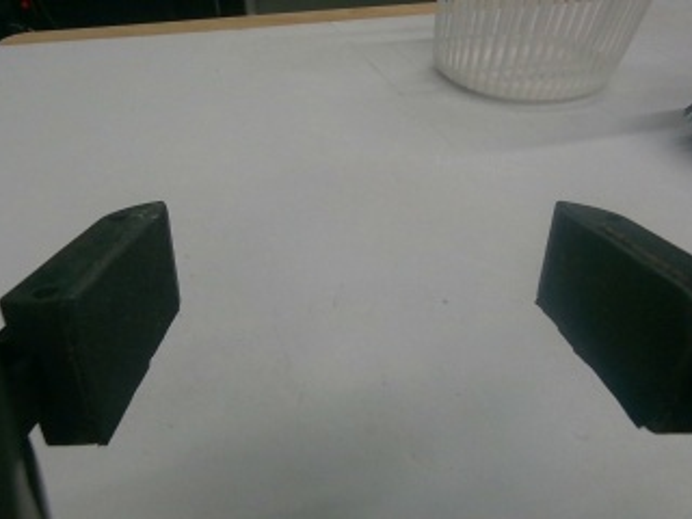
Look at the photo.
Query: What is the depth value of the spot at pixel (232, 163)? Tell me briefly.
Result: The spot at pixel (232, 163) sits about 24.1 cm away.
Query: Between the spot at pixel (386, 450) and the spot at pixel (608, 355), what's closest to the camera? Tell me briefly.
Result: The spot at pixel (608, 355) is closer.
Query: From this vantage point, how far off is the spot at pixel (662, 429)? Tell me briefly.
Result: Approximately 7.5 cm.
Query: In this image, is the spot at pixel (608, 368) over 20 cm away from the camera?
Result: no
Query: How far from the spot at pixel (669, 383) is the spot at pixel (386, 450)? Tell me briefly.
Result: I'd say 8.2 cm.
Query: How far is the spot at pixel (608, 368) from the spot at pixel (232, 163)? Tell me briefly.
Result: Looks like 20.1 cm.
